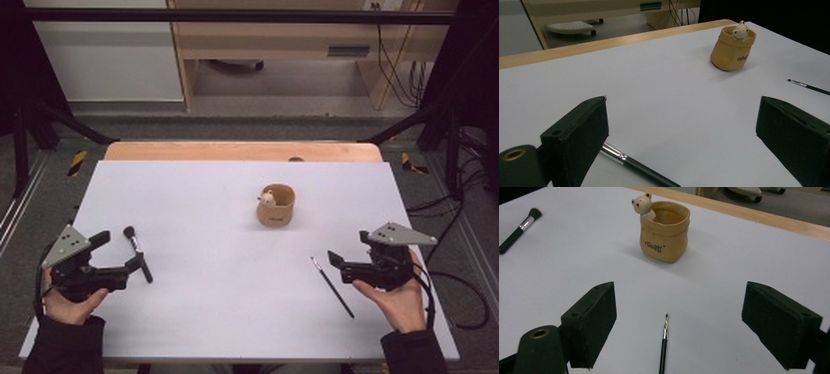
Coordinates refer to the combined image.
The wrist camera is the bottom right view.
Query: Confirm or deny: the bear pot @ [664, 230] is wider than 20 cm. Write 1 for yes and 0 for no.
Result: 0
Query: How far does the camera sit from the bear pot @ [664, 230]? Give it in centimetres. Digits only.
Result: 24.6
